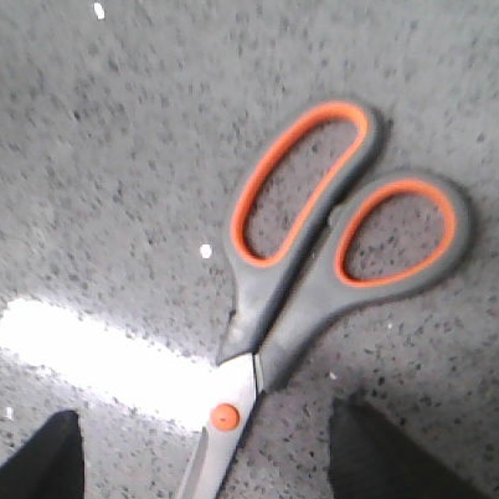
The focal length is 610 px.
Query: Give the straight-line distance between the scissors and the tool tip.
a. 7 cm
b. 10 cm
c. 5 cm
d. 15 cm
Result: b. 10 cm
